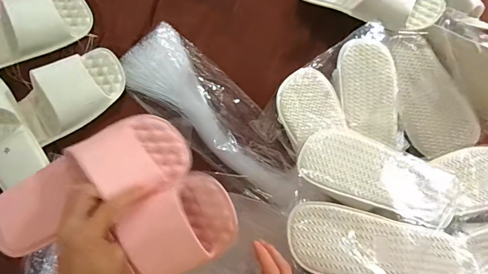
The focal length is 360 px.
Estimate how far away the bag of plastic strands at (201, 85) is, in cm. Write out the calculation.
Opposite edges: (131, 47), (294, 196)
Actual span across the view ~ 37.5 cm
Span in the image = sqrt((294 - 131)**2 + (196 - 47)**2) = 221 px
Depth = focal length * actual span / span in the image = 360 * 37.5 / 221 = 61.1 cm
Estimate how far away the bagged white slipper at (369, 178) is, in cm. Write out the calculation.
Opposite edges: (301, 148), (457, 210)
Actual span across the view ~ 24.5 cm
Span in the image = sqrt((457 - 301)**2 + (210 - 148)**2) = 168 px
Depth = focal length * actual span / span in the image = 360 * 24.5 / 168 = 52.5 cm
